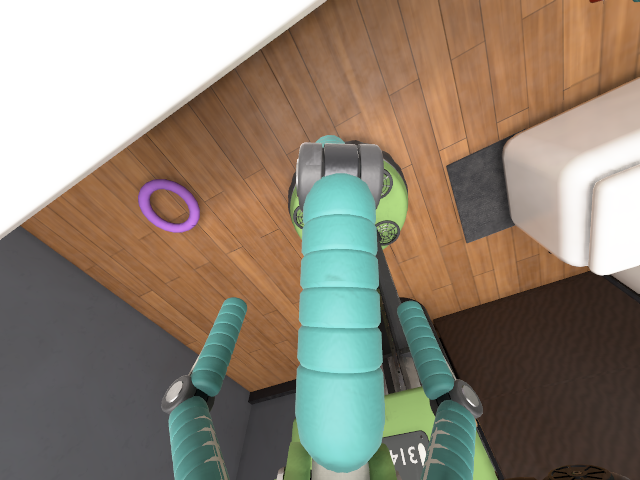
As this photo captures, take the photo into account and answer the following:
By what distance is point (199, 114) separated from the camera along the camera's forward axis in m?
1.11

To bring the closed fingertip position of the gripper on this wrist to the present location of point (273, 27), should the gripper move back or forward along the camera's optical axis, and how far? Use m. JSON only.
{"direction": "forward", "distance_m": 0.174}

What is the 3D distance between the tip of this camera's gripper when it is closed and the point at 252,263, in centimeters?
151.2

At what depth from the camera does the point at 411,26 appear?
37.02 inches

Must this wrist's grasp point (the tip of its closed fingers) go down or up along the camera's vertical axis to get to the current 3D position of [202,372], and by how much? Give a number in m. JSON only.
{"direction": "down", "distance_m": 0.042}

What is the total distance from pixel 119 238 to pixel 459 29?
1959mm

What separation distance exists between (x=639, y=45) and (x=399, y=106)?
0.92 meters

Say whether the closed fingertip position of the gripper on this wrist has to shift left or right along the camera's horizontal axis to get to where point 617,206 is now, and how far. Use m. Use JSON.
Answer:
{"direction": "right", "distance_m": 0.910}

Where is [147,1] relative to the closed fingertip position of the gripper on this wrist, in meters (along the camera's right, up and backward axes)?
(-0.201, 0.288, -0.157)

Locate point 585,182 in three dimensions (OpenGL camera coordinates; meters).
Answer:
(0.863, 0.187, -0.811)

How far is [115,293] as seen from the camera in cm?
172.7

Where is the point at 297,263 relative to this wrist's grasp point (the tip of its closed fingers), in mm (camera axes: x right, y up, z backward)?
(-144, -134, -1442)

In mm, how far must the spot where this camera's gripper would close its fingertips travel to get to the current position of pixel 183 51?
354

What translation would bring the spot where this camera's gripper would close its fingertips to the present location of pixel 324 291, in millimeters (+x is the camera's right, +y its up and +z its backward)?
(-2, 6, 92)

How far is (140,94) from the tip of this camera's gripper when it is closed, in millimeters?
385

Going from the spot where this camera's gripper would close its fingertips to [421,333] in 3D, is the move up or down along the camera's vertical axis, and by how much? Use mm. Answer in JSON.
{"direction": "down", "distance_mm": 33}

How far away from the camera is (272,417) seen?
2.22 m

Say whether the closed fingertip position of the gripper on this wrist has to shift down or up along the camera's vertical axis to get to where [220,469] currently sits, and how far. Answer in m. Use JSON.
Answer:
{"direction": "down", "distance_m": 0.055}

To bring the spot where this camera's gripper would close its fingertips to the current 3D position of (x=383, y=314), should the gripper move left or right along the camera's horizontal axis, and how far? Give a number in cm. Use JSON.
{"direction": "right", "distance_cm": 17.9}

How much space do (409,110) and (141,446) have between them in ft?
7.85
